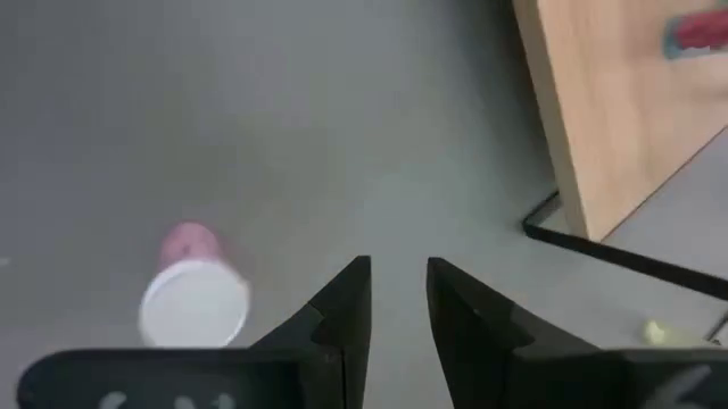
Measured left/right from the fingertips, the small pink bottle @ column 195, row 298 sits 5.5 centimetres to the left.
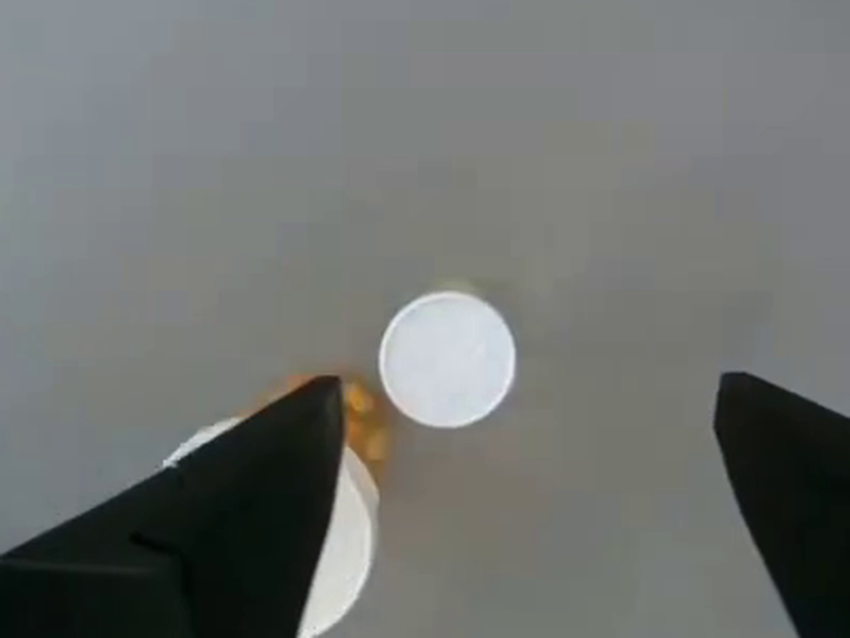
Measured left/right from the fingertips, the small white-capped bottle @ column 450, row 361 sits 1.7 centimetres to the left.
